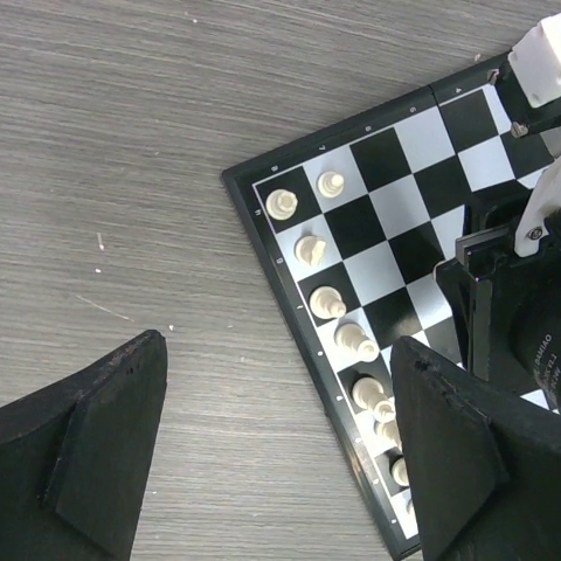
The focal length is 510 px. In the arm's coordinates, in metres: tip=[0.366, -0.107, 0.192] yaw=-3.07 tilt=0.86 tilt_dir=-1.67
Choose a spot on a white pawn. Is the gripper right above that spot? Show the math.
White pawn: at (352, 339)
Going straight down, the gripper lands at: (228, 303)
Error right in the picture ≈ 0.075 m
Error up in the picture ≈ -0.021 m
Picture right, in the arm's axes = (cos(yaw), sin(yaw)) = (cos(-3.07), sin(-3.07)) = (-0.997, -0.072)
Picture up, in the arm's axes = (-sin(yaw), cos(yaw)) = (0.072, -0.997)
Move = error right * picture right + error up * picture up = 0.075 * (-0.997, -0.072) + (-0.021) * (0.072, -0.997) = (-0.076, 0.016) m
Target = tip + move = (0.366, -0.107) + (-0.076, 0.016) = (0.290, -0.091) m
Distance to move = sqrt((-0.076)^2 + 0.016^2) = 0.078 m
Lined up (within 0.02 m)? 0.078 >= 0.02, so no
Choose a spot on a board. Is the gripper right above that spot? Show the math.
Board: at (428, 149)
Going straight down, the gripper lands at: (228, 303)
Error right in the picture ≈ 0.123 m
Error up in the picture ≈ 0.097 m
Picture right, in the arm's axes = (cos(yaw), sin(yaw)) = (cos(-3.07), sin(-3.07)) = (-0.997, -0.072)
Picture up, in the arm's axes = (-sin(yaw), cos(yaw)) = (0.072, -0.997)
Move = error right * picture right + error up * picture up = 0.123 * (-0.997, -0.072) + 0.097 * (0.072, -0.997) = (-0.116, -0.106) m
Target = tip + move = (0.366, -0.107) + (-0.116, -0.106) = (0.250, -0.213) m
Distance to move = sqrt((-0.116)^2 + (-0.106)^2) = 0.157 m
Lined up (within 0.02 m)? 0.157 >= 0.02, so no
